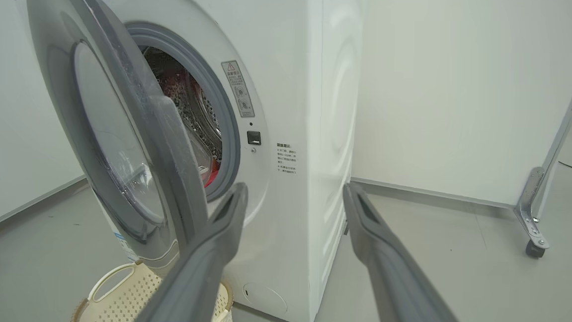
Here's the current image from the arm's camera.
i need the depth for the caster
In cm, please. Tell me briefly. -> 64.4 cm.
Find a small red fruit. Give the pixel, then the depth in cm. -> I don't see the small red fruit anywhere in the frame.
